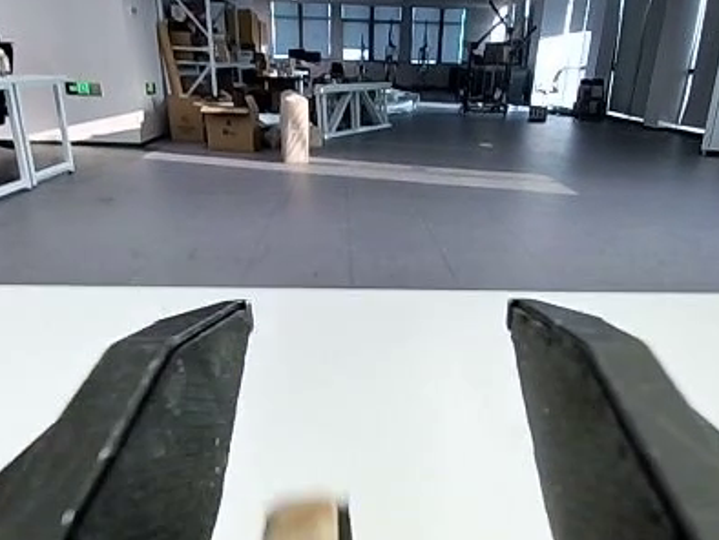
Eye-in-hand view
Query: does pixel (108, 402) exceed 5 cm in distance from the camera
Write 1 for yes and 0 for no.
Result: 1
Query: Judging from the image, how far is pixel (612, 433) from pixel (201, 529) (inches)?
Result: ~2.2 in.
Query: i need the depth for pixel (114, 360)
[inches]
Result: ~2.9 in.
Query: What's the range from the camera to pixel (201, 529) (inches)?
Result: ~3.1 in.
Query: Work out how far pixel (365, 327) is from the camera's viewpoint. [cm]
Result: ~42.0 cm.
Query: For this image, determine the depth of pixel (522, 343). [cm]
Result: ~9.3 cm.
